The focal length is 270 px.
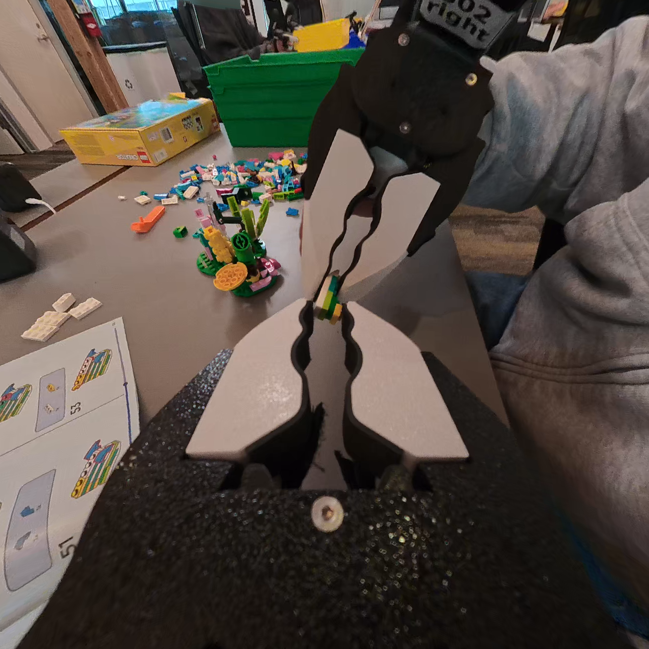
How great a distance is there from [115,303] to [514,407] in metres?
0.390

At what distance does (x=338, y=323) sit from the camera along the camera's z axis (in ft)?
0.786

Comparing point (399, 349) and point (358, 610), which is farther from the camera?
point (399, 349)

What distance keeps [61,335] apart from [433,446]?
1.059ft

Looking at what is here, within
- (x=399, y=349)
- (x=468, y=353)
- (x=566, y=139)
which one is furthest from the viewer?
(x=566, y=139)

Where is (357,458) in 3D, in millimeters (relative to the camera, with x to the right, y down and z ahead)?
(9, 37, 75)

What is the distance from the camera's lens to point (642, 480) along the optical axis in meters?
0.142

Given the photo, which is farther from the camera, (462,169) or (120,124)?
(120,124)

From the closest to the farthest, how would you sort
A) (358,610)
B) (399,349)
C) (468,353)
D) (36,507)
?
1. (358,610)
2. (399,349)
3. (36,507)
4. (468,353)

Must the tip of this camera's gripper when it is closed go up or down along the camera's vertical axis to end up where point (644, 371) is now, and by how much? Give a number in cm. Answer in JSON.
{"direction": "down", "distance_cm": 3.6}

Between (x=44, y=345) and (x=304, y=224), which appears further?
(x=44, y=345)

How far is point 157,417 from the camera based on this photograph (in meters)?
0.071

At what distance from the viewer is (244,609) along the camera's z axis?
3.9cm

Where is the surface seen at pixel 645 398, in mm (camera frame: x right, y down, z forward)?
(177, 41, 151)

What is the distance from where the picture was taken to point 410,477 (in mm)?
64

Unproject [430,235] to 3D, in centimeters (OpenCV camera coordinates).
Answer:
(6.2, -5.2, 15.8)

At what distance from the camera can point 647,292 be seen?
0.501ft

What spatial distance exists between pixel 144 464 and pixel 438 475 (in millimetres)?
65

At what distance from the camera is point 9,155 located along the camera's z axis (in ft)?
10.579

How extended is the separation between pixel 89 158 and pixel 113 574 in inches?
31.11

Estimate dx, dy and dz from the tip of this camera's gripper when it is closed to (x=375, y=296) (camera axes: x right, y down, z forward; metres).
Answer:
(0.048, -0.017, 0.116)

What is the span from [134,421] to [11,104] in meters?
5.013

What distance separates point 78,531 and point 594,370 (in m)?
0.327

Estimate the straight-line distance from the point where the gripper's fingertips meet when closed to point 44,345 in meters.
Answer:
0.267

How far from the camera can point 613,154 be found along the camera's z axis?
9.39 inches

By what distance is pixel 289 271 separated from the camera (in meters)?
0.292

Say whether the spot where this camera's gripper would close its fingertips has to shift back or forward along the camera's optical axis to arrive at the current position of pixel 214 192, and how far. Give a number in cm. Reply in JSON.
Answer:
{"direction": "forward", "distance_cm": 29.9}
